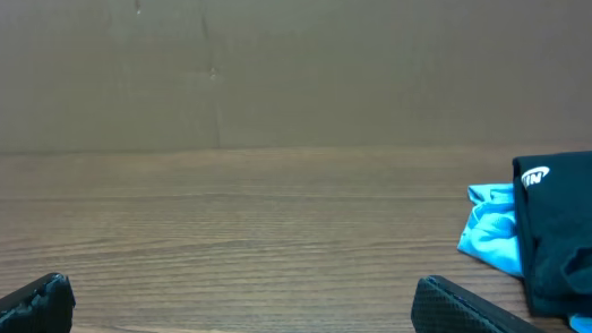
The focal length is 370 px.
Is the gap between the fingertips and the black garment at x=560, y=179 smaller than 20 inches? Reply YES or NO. YES.
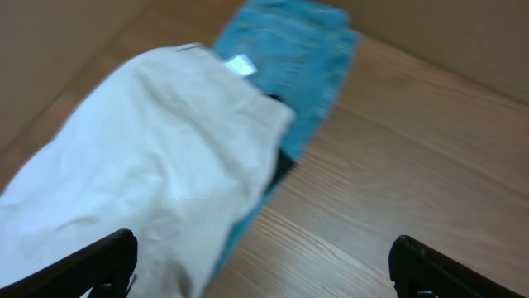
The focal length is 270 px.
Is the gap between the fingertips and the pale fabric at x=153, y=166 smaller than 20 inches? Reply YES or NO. YES.
